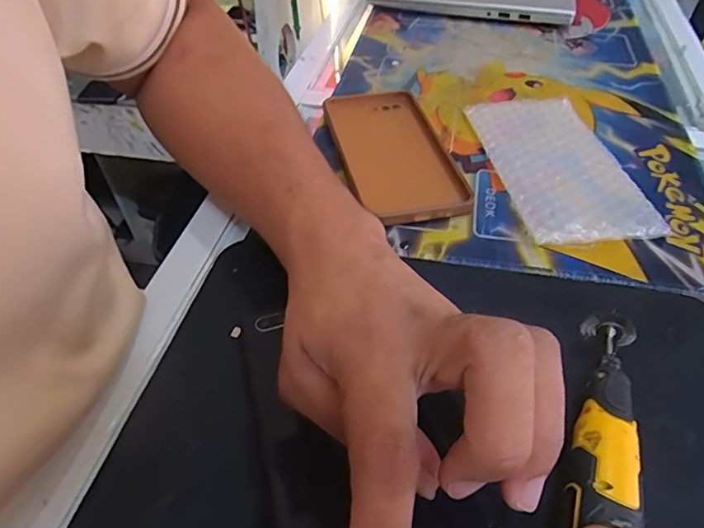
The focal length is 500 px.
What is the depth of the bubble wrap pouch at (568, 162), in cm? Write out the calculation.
Endpoints: (465, 110), (668, 233)
True size ≈ 17.2 cm
Size in the image = sqrt((668 - 465)^2 + (233 - 110)^2) = 237 px
Depth = focal length * true size / size in the image = 500 * 17.2 / 237 = 36.3 cm
